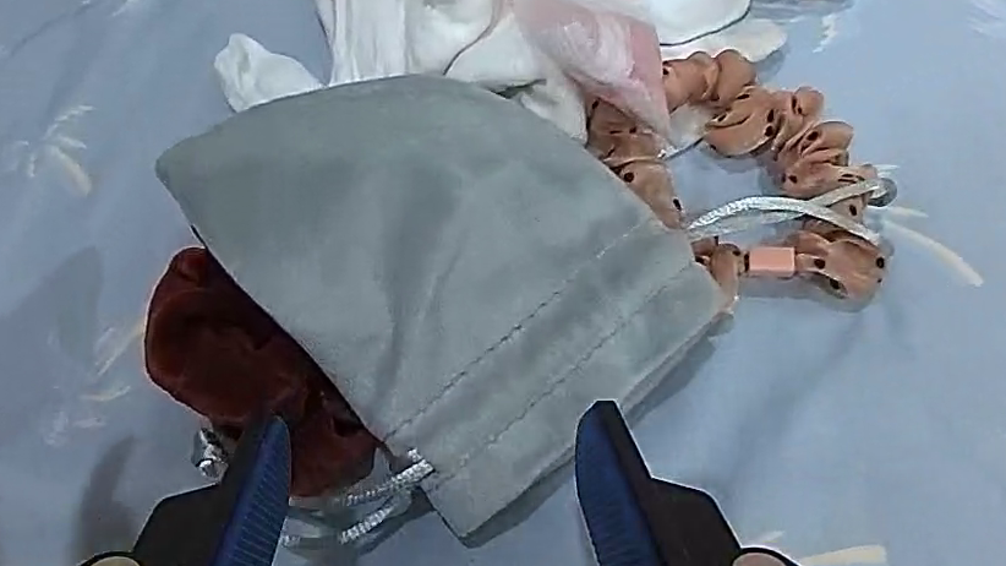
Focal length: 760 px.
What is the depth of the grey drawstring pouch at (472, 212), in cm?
14.9
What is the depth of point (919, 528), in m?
0.12
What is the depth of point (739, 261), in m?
0.15
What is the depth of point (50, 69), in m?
0.27
